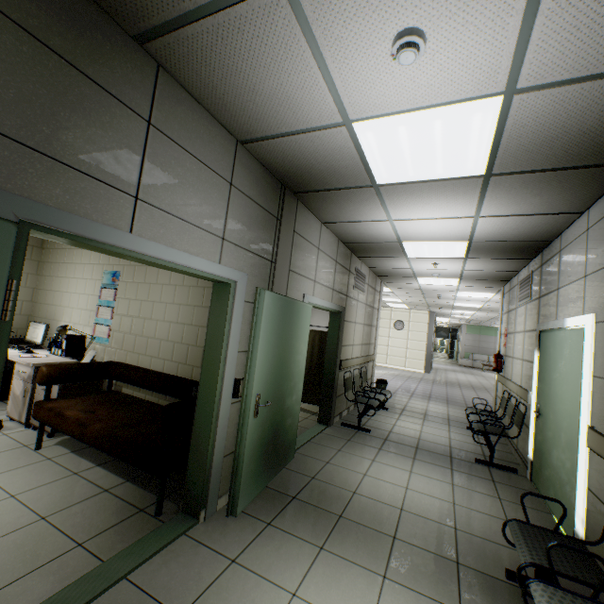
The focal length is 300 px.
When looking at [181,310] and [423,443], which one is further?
[423,443]

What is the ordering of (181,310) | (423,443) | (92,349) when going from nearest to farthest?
(181,310) < (92,349) < (423,443)

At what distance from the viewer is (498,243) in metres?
4.45

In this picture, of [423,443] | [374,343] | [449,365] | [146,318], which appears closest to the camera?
[146,318]

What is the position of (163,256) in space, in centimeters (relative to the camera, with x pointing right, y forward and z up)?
(-93, 203, 31)

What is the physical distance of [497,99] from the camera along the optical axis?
1861mm

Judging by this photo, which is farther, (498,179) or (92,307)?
(92,307)

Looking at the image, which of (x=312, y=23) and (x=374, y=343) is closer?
(x=312, y=23)

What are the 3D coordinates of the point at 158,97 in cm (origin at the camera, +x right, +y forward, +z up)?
(-92, 193, 131)

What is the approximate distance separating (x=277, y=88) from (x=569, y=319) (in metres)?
3.70

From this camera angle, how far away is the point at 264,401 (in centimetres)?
299

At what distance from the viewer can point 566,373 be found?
10.7 ft

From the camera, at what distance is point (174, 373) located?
153 inches

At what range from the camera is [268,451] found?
318cm

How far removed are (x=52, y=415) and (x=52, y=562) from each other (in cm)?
166

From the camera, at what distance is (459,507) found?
330cm

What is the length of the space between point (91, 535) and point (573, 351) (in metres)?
4.68

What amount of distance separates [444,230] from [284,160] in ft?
8.32

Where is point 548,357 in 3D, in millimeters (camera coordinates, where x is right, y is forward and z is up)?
(3157, 3863, -706)

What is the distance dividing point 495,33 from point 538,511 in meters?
4.50

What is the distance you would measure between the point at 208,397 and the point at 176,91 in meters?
2.36

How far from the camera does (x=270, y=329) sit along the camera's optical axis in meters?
2.97

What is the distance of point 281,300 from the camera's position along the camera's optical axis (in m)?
3.16
